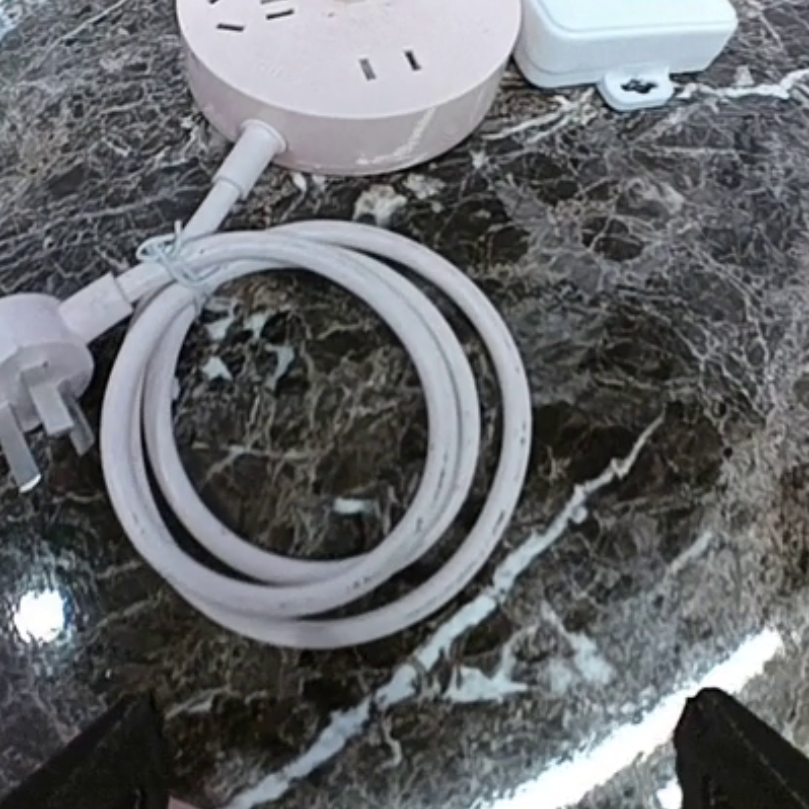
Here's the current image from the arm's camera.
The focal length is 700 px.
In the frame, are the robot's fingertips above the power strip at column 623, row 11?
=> no
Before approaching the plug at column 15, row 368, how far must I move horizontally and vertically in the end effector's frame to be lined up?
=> left 90 mm, up 33 mm
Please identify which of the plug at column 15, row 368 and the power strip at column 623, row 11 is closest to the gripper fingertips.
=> the plug
